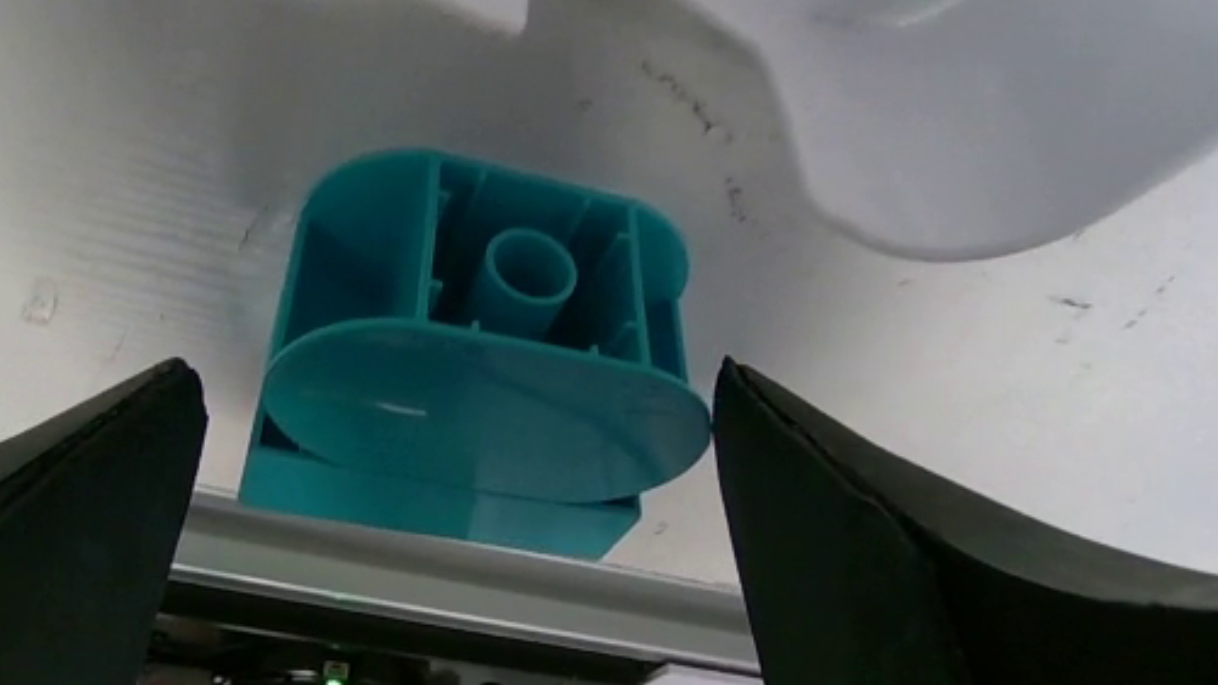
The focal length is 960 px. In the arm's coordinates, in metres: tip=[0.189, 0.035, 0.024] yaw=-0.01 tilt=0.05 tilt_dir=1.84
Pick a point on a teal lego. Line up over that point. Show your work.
Teal lego: pixel (477, 348)
Going straight down, the gripper lands at: (456, 382)
Gap right in the picture ≈ 0.005 m
Gap up in the picture ≈ 0.027 m
Picture right, in the arm's axes = (cos(yaw), sin(yaw)) = (cos(-0.01), sin(-0.01)) = (1.000, -0.010)
Picture up, in the arm's axes = (-sin(yaw), cos(yaw)) = (0.010, 1.000)
Move = gap right × picture right + gap up × picture up = 0.005 × (1.000, -0.010) + 0.027 × (0.010, 1.000) = (0.005, 0.027) m
Target = tip + move = (0.189, 0.035) + (0.005, 0.027) = (0.194, 0.062) m
Distance to move = √(0.005² + 0.027²) = 0.027 m
Already lined up (within 0.02 m)? 0.027 ≥ 0.02, so no
